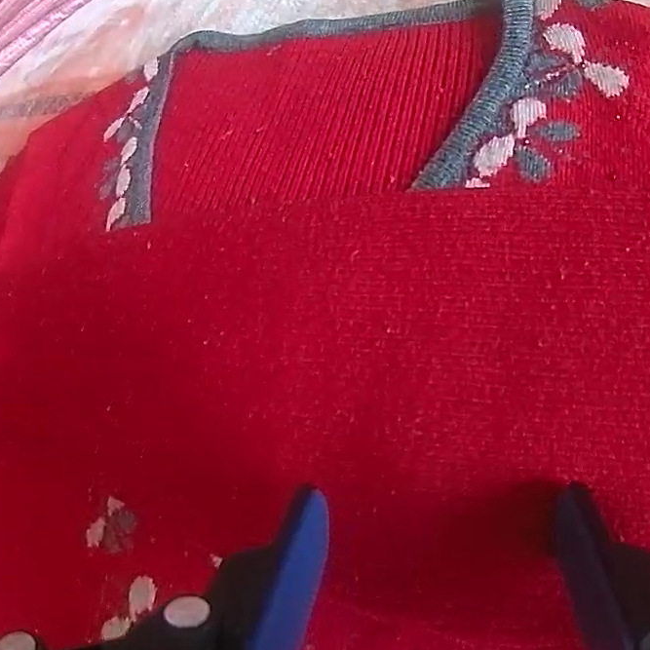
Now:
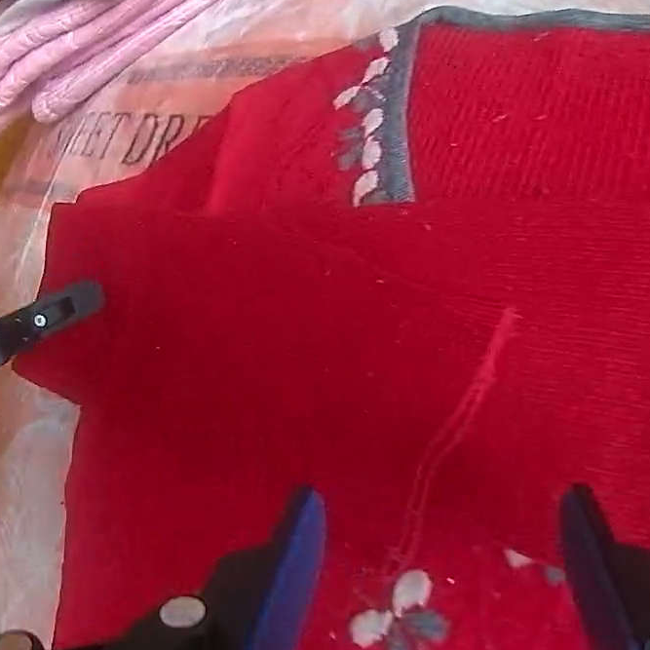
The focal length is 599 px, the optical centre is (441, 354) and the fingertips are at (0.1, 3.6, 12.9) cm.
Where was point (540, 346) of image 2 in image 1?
[230, 352]
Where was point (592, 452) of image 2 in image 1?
[272, 454]
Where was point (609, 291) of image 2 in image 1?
[292, 291]
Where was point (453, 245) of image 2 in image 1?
[168, 261]
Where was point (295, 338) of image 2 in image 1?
[50, 362]
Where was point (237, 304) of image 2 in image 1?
[11, 333]
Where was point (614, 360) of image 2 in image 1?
[295, 359]
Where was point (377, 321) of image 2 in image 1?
[109, 344]
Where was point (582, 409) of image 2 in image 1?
[263, 411]
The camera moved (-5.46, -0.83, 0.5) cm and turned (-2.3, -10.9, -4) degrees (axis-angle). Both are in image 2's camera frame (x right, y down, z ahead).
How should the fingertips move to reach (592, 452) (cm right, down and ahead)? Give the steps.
Same point in image 1: (272, 454)
Lens distortion: small
Corrected for the turn = (272, 454) rotated by (2.3, 10.9, 4) degrees = (385, 419)
Parallax in x = 385 - 592 = -207 px
Pixels from centre = 385 - 441 = -56 px
Depth = (focal length · move right - pixels from centre · move ahead) / parallax = (599 · (-5.46) - (-56) · 0.5) / (-207) = (-3270.54 - (-28)) / (-207) = -3242.54 / (-207) = 15.7 cm
Right of the camera = (x - centre x) · depth / focal length = (592 - 441) · 15.7 / 599 = 4.0 cm
Down from the camera = (y - centre y) · depth / focal length = (452 - 354) · 15.7 / 599 = 2.6 cm
Offset = (right, down, depth) - fingertips = (4.0, 2.6, 15.7) - (0.1, 3.6, 12.9) = (3.9, -1.0, 2.8) cm
Is that point where the fingertips would close? no
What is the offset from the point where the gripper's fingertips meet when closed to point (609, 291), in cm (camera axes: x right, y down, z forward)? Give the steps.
Same point in image 1: (292, 291)
Lens distortion: small
Corrected for the turn = (292, 291) rotated by (2.3, 10.9, 4) degrees = (414, 262)
Parallax in x = 414 - 609 = -195 px
Pixels from centre = 414 - 441 = -27 px
Depth = (focal length · move right - pixels from centre · move ahead) / parallax = (599 · (-5.46) - (-27) · 0.5) / (-195) = (-3270.54 - (-13.5)) / (-195) = -3257.04 / (-195) = 16.7 cm
Right of the camera = (x - centre x) · depth / focal length = (609 - 441) · 16.7 / 599 = 4.7 cm
Down from the camera = (y - centre y) · depth / focal length = (291 - 354) · 16.7 / 599 = -1.8 cm
Offset = (right, down, depth) - fingertips = (4.7, -1.8, 16.7) - (0.1, 3.6, 12.9) = (4.6, -5.4, 3.8) cm
Is that point where the fingertips would close? no
